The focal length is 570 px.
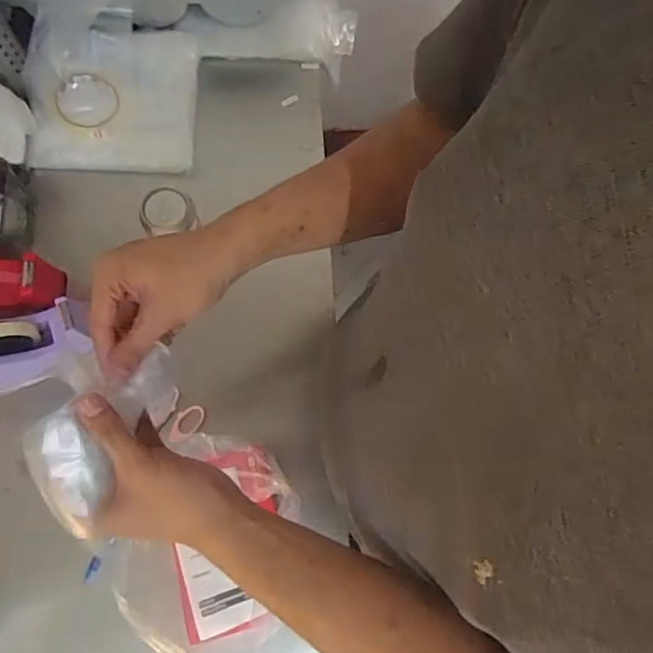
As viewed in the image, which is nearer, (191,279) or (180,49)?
(191,279)

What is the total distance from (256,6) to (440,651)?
2.528 ft

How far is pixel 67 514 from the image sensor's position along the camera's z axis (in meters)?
0.361

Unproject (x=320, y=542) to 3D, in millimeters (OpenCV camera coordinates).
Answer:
(-4, 142, 380)

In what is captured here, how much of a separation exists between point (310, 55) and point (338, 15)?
65 mm

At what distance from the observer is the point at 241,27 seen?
31.39 inches

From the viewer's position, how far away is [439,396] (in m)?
0.485

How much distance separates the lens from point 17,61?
0.701 m

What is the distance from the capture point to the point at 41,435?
1.162 feet

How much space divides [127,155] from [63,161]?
0.080 metres

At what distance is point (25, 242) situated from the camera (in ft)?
2.409

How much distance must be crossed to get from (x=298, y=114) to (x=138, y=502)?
0.602m

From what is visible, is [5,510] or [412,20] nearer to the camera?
[5,510]

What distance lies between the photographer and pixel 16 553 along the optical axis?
0.673 meters

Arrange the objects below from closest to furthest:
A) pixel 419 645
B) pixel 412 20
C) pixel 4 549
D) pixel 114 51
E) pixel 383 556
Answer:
pixel 419 645
pixel 383 556
pixel 4 549
pixel 114 51
pixel 412 20

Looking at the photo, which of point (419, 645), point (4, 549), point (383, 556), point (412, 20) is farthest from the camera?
point (412, 20)

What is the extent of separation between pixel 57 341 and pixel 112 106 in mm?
328

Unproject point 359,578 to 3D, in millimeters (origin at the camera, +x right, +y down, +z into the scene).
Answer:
(21, 160, 367)

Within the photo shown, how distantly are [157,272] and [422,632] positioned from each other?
277 mm

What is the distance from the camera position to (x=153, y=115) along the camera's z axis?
2.493 feet

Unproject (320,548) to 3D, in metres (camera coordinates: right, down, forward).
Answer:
(-0.005, 0.144, 0.375)

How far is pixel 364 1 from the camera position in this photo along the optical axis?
102.9cm

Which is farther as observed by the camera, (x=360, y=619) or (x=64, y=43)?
(x=64, y=43)
